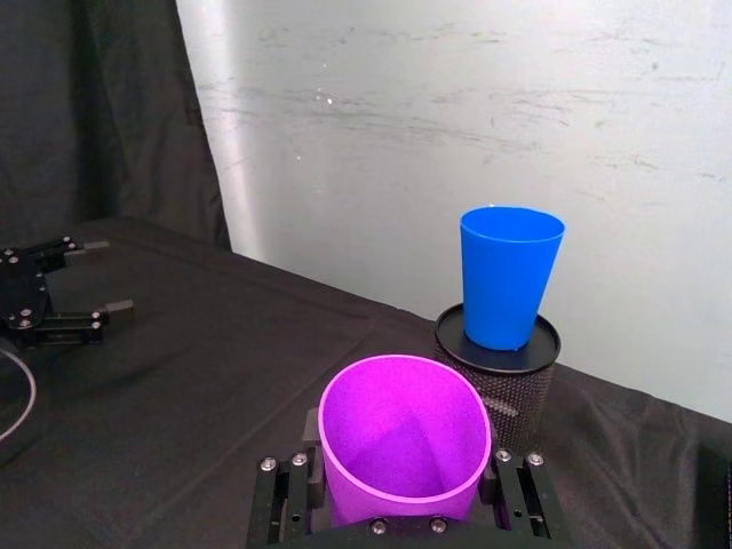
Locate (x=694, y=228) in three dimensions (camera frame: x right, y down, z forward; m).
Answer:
(0.425, -0.061, 0.576)

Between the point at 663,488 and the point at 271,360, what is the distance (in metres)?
0.333

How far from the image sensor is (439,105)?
0.701 metres

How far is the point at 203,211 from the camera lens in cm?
94.8

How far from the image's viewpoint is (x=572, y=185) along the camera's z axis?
63.8 cm

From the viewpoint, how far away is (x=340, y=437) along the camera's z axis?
158 millimetres

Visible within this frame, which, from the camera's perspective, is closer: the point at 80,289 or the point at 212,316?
the point at 212,316

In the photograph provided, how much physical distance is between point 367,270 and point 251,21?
523 mm

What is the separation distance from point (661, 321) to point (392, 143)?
0.497 meters

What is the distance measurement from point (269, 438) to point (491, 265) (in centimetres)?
22.1

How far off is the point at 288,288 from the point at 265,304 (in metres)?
0.043

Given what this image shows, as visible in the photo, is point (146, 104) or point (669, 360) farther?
point (146, 104)

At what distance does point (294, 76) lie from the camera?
32.84 inches

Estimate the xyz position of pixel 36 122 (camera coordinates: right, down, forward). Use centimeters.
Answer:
(-52.1, -24.1, 70.6)

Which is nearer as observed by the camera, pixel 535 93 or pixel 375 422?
pixel 375 422

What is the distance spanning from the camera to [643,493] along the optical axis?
0.306 m

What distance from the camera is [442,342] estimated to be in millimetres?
304

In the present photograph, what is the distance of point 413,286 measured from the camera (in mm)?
876

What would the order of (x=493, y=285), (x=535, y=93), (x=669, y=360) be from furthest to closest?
(x=669, y=360)
(x=535, y=93)
(x=493, y=285)

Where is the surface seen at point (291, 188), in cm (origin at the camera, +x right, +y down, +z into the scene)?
(-15.6, -18.4, 95.3)

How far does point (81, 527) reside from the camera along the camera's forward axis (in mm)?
290

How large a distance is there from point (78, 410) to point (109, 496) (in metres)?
0.108

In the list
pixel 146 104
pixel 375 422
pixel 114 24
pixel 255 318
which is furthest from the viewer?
pixel 146 104
